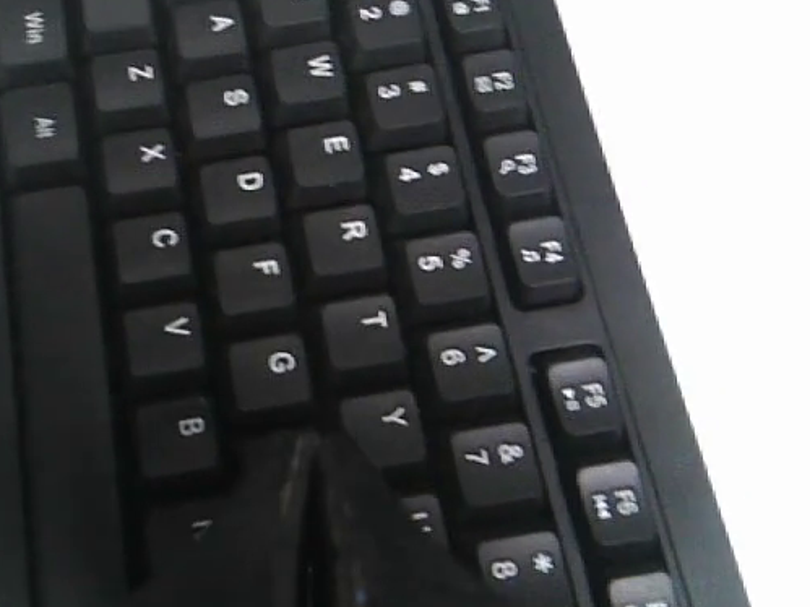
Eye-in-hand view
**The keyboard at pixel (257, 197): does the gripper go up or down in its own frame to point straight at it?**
up

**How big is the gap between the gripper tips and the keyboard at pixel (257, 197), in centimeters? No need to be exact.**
~7 centimeters

